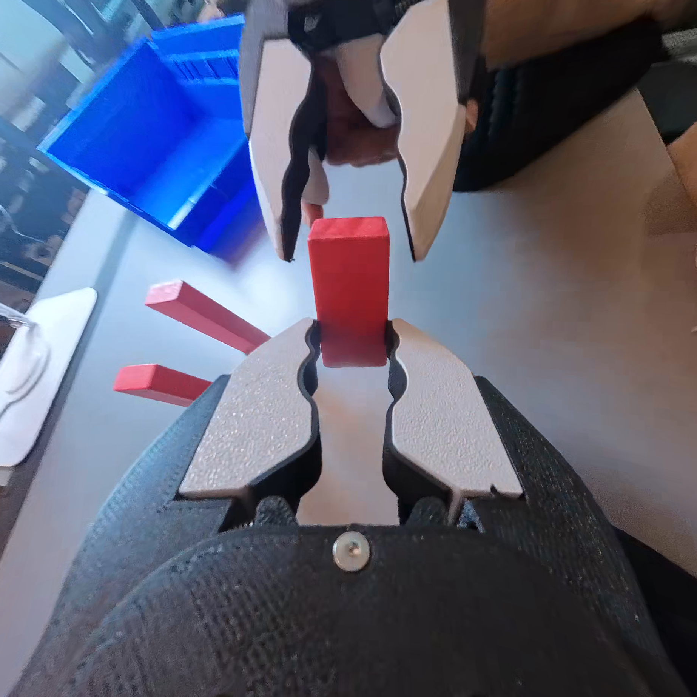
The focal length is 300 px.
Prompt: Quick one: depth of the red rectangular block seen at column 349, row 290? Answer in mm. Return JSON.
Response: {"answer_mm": 119}

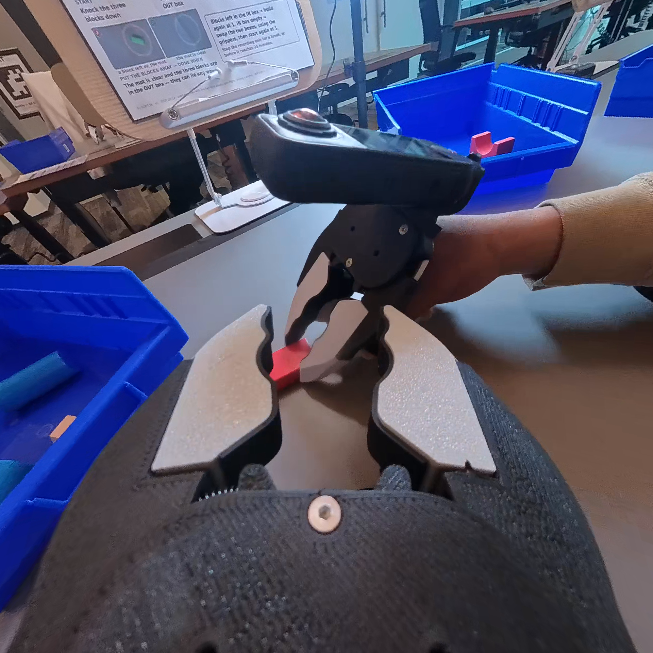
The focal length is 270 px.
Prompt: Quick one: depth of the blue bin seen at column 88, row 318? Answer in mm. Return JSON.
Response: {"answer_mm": 270}

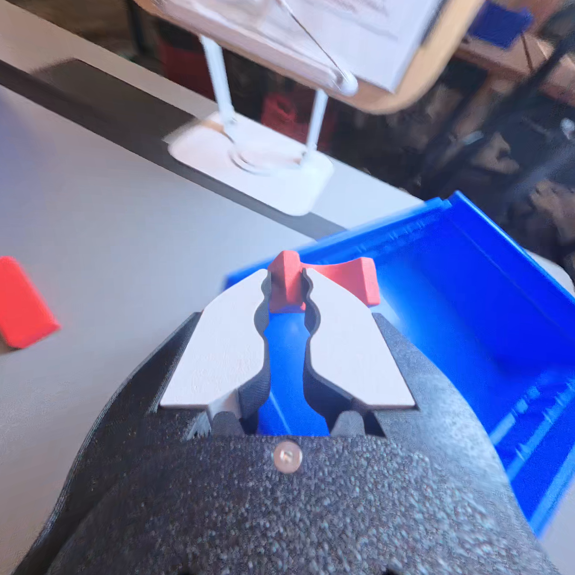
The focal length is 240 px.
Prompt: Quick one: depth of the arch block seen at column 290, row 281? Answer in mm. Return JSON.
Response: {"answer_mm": 139}

